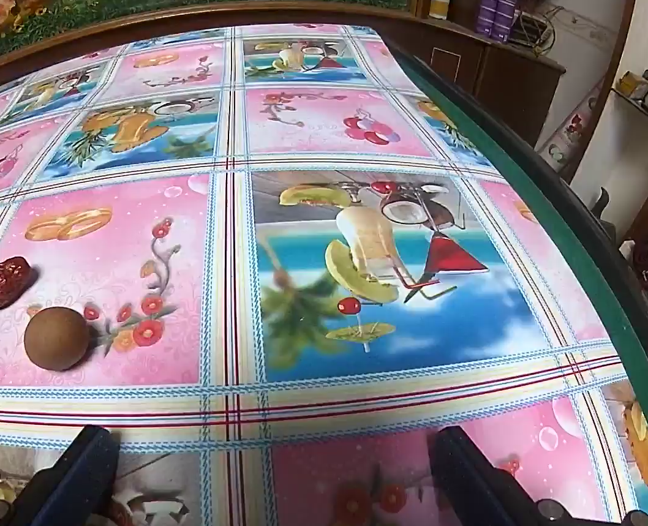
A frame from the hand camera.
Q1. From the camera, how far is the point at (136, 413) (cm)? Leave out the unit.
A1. 10.1

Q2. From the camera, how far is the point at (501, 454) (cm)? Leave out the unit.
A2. 10.5

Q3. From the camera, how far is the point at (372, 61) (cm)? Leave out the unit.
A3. 37.6

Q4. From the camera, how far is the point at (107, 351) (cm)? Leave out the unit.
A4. 11.5

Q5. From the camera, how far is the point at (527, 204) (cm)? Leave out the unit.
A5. 21.7

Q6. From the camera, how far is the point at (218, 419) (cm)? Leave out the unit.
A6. 10.4

